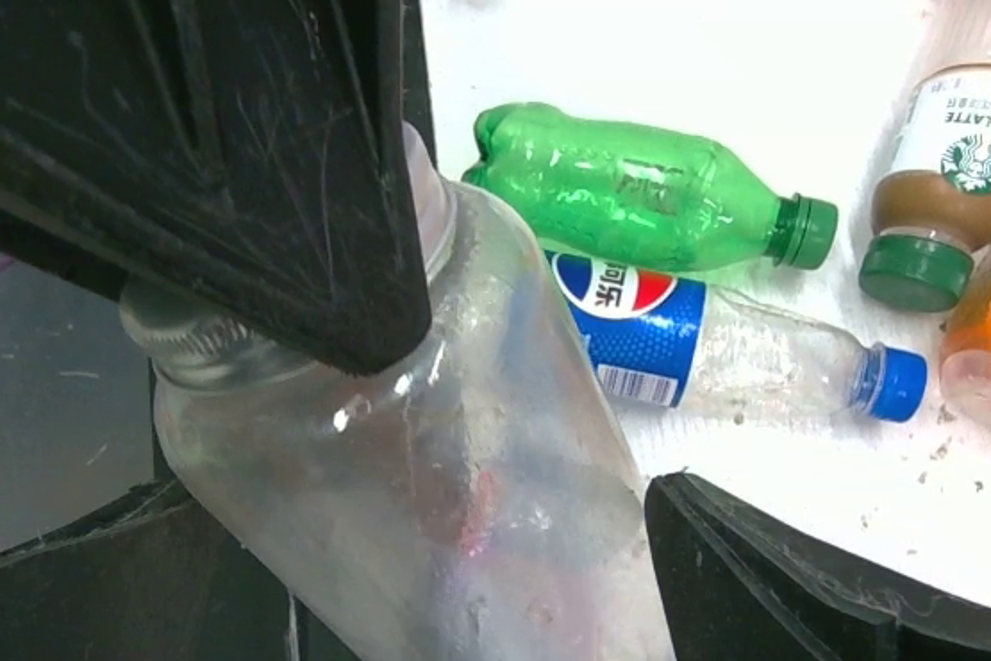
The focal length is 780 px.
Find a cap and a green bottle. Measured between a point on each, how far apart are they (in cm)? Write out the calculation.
Cap: pixel (913, 272), depth ~ 31.0 cm
Green bottle: pixel (629, 192), depth ~ 32.8 cm
Gap across the image ~ 11.7 cm
Depth gap = 32.8 - 31.0 = 1.8 cm
Distance = sqrt(gap across the image**2 + depth gap**2) = sqrt(11.7**2 + 1.8**2) = 11.8 cm
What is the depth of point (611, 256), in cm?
34.2
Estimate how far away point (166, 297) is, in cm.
10.7
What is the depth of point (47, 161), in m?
0.062
